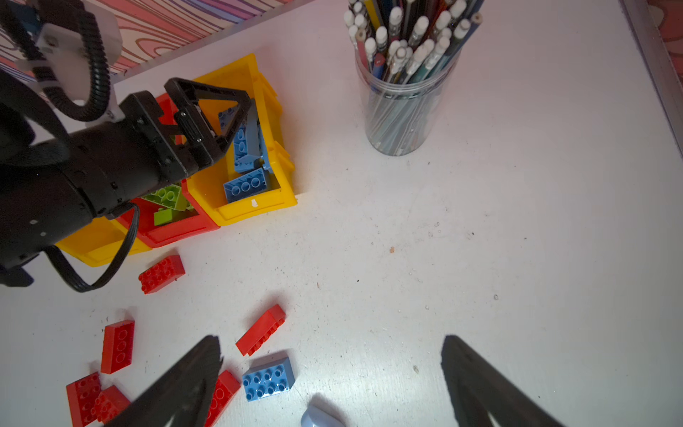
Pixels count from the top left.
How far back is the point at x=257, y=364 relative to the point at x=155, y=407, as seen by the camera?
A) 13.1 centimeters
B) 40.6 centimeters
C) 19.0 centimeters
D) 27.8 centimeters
D
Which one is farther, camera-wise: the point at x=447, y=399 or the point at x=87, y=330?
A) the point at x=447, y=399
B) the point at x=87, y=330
B
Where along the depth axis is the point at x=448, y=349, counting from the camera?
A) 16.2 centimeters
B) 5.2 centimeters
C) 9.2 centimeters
C
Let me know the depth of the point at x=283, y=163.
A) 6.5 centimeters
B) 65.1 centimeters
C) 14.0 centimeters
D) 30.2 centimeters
D
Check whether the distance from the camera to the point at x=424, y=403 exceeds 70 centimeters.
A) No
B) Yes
A
